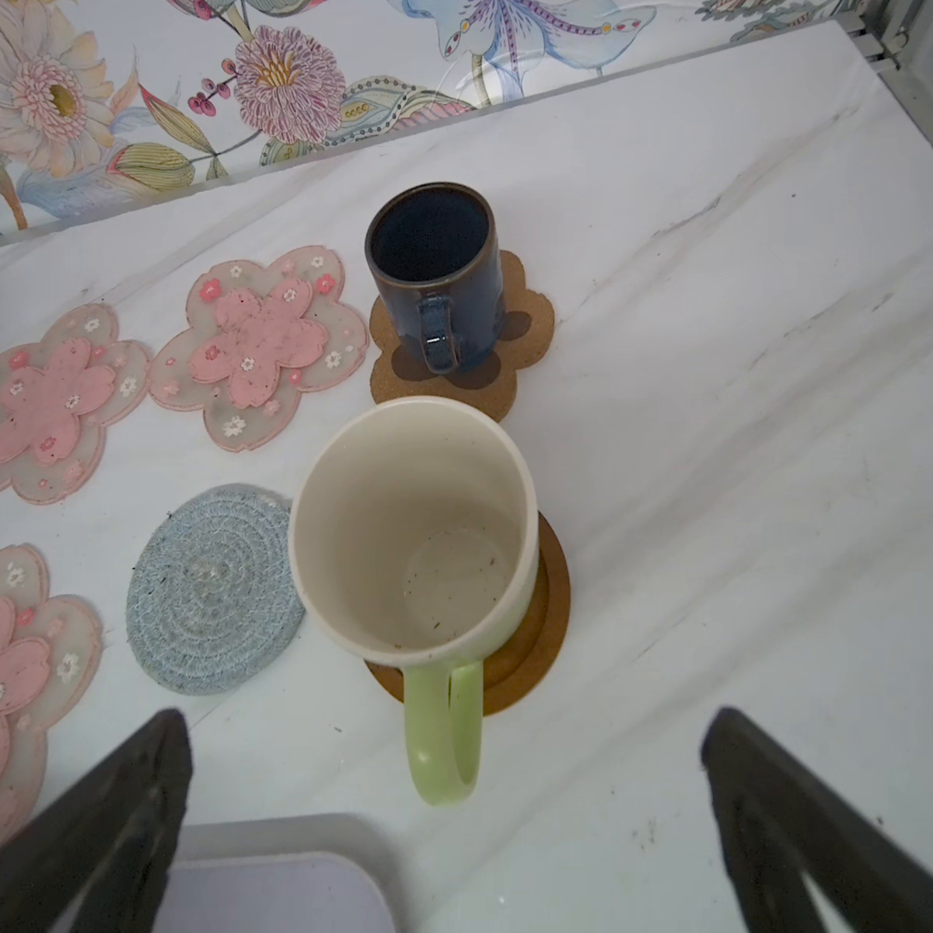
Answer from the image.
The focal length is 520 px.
Set the gripper width for the small dark navy mug seen at (432,235): how wide is it? A rough figure will do. Tell me briefly.
Answer: About 2 inches.
Looking at this photo, is the light green handled mug seen at (417,507) or the brown paw coaster seen at (484,386) farther from where the picture was taken? Answer in a sentence.
Answer: I think the brown paw coaster.
how big is the small dark navy mug seen at (432,235) lengthwise
A rough figure will do. Tell me briefly.
Answer: Probably 4 inches.
Straight-line distance, the grey knitted round coaster seen at (214,610) to the brown paw coaster seen at (484,386)? A rough figure will do. Tell me briefly.
Answer: Just about 7 inches.
What's the distance between the small dark navy mug seen at (432,235) and the light green handled mug seen at (417,507)? A rough figure will do. Answer in a sentence.
Answer: The distance is about 5 inches.
